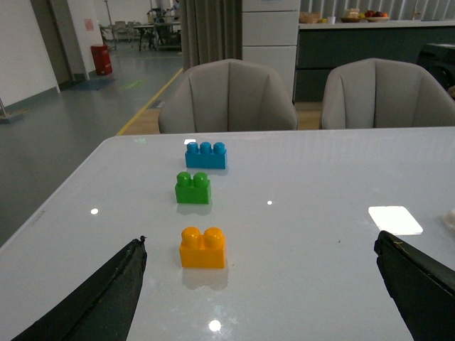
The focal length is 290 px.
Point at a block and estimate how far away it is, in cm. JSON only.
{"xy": [201, 251], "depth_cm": 40.3}
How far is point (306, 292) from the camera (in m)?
0.381
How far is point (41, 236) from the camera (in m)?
0.498
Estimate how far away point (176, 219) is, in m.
0.523
